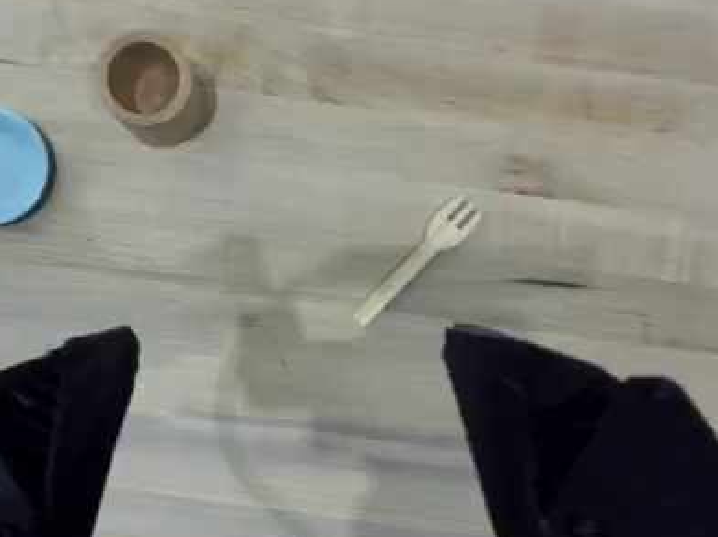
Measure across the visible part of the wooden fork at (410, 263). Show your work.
True size ≈ 11.0 cm
Endpoints: (356, 319), (470, 204)
Apparent size = √((470 − 356)² + (319 − 204)²) = 162 px
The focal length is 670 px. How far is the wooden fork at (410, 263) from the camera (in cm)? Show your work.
Distance from the camera = focal length × true size / apparent size = 670 × 11.0 / 162 = 45.5 cm
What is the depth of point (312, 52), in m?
0.46
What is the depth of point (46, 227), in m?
0.46
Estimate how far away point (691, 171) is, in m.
0.46
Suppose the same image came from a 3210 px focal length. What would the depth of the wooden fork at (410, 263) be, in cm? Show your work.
Distance from the camera = focal length × true size / apparent size = 3210 × 11.0 / 162 = 218.0 cm
